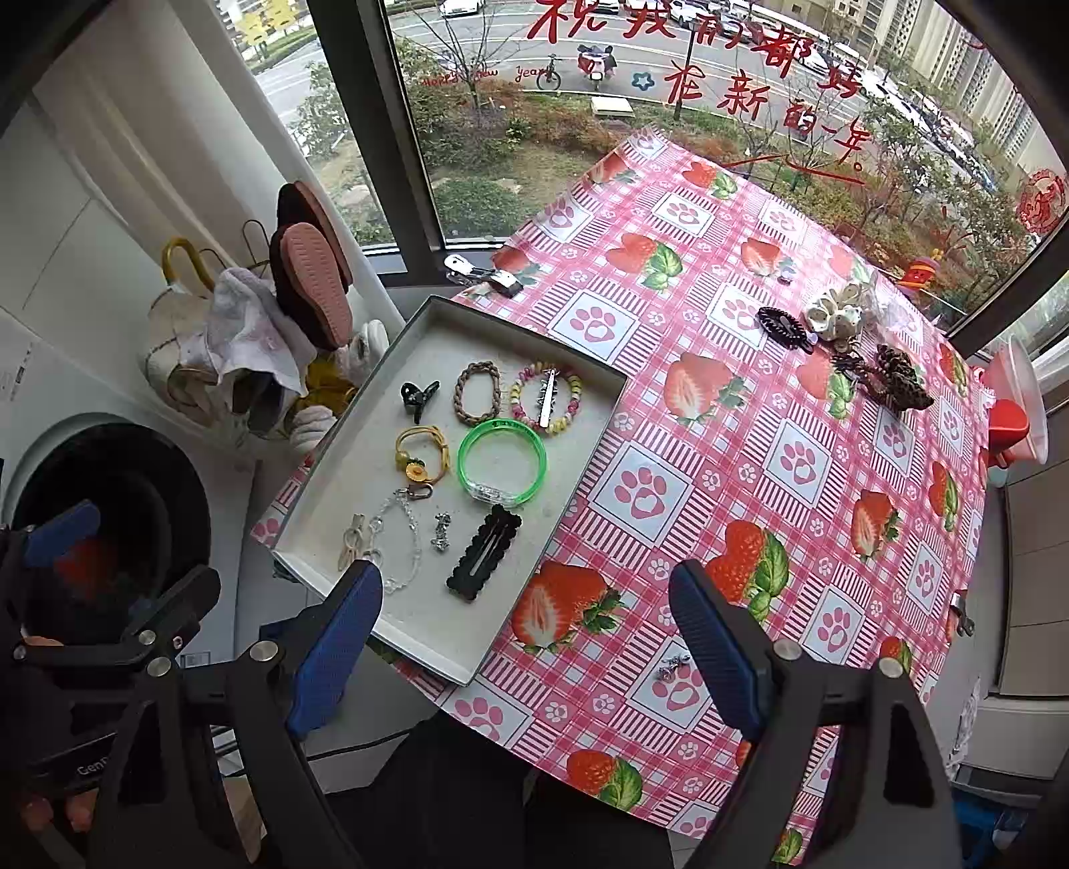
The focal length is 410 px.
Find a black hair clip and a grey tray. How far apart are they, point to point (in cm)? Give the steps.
Black hair clip: at (484, 551), depth ≈ 33.7 cm
Grey tray: at (334, 481), depth ≈ 36.4 cm
Offset in the image plane ≈ 15.8 cm
Depth offset = 36.4 - 33.7 = 2.7 cm
Distance = √(offset in the image plane² + depth offset²) = √(15.8² + 2.7²) = 16.0 cm
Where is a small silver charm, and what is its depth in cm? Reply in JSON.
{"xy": [671, 665], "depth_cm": 30.6}
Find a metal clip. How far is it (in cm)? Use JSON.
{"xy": [481, 274], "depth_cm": 44.3}
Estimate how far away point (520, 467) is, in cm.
35.9
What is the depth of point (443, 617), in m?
0.325
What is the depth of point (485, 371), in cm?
38.8
